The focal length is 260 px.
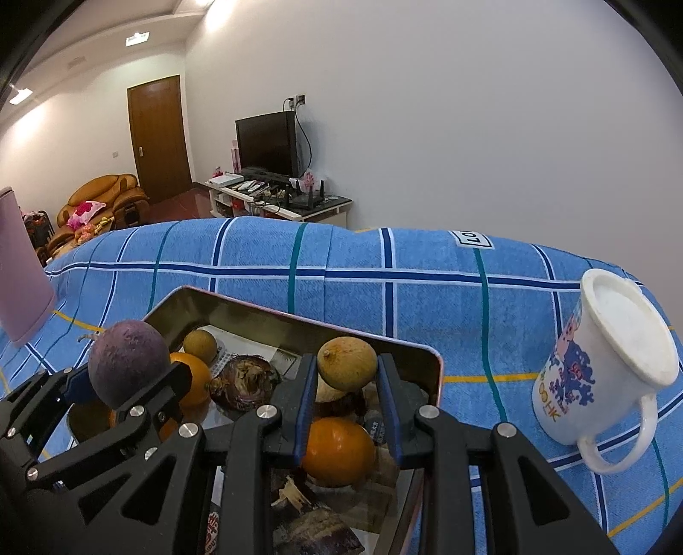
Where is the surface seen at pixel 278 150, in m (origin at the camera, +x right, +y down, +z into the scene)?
(-0.429, -0.941, 1.495)

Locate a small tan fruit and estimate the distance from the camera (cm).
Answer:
(348, 363), 10.8 cm

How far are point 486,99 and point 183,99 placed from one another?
4334 millimetres

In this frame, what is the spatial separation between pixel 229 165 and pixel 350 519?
9.922 ft

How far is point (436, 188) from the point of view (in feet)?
3.512

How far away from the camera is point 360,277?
199 mm

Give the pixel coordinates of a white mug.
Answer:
[606,363]

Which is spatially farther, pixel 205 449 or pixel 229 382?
pixel 229 382

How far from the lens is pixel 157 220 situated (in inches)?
105.00

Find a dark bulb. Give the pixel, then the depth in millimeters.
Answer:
(246, 382), 139 millimeters

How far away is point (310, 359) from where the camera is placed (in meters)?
0.111

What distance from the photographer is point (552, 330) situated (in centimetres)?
17.6

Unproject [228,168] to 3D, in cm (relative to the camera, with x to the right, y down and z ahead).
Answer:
(-128.3, -139.2, 246.0)

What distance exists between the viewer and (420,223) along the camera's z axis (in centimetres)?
122.4

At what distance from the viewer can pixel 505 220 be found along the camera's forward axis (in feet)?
2.971

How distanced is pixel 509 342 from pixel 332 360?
0.157 metres

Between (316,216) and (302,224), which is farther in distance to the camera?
(316,216)

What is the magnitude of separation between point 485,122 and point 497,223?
0.427m

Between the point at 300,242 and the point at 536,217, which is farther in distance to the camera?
the point at 536,217

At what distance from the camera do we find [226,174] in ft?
6.694
